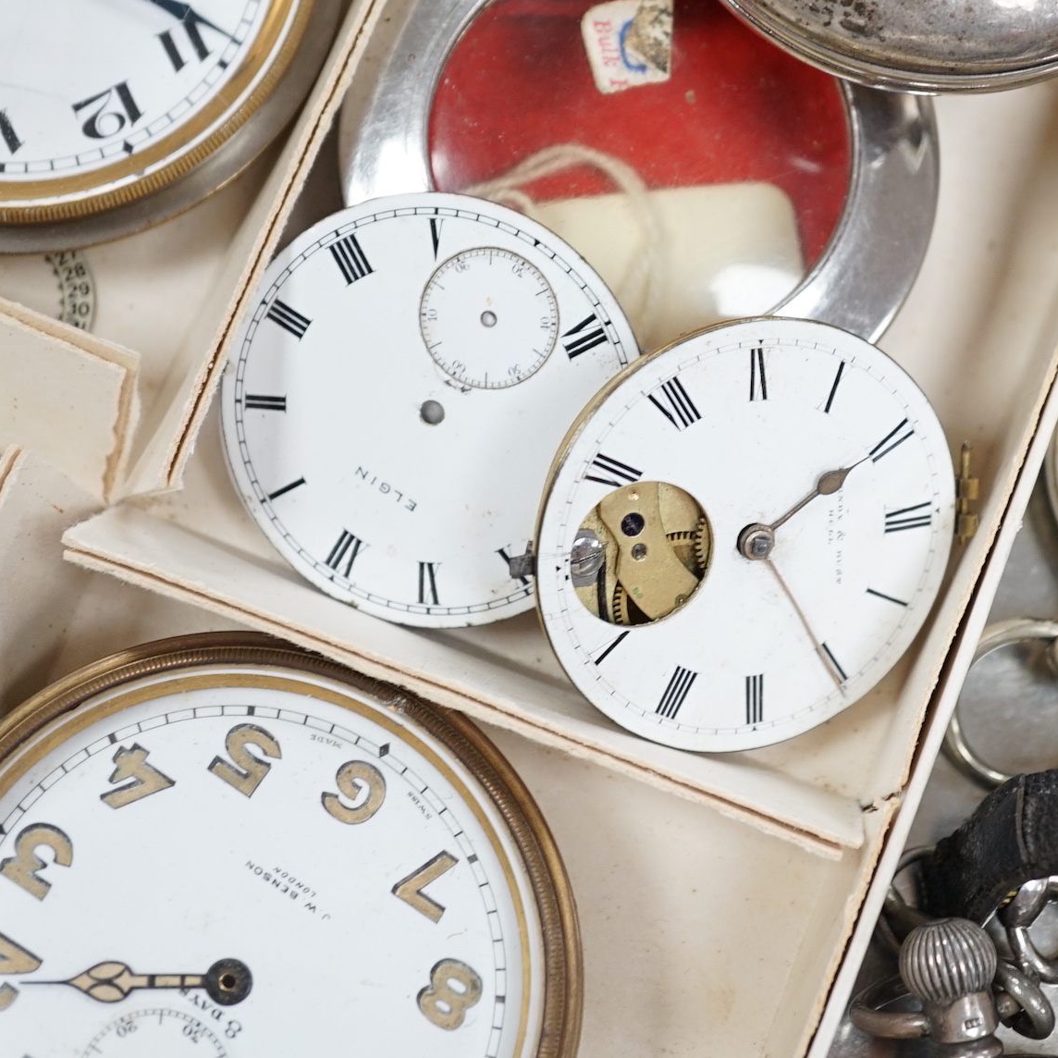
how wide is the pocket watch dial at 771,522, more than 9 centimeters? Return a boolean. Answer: False
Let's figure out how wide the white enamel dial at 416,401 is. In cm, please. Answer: 4.0
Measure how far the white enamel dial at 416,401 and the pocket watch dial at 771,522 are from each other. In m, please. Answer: 0.036
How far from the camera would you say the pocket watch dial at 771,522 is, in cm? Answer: 23.1
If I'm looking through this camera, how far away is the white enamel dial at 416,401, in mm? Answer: 238
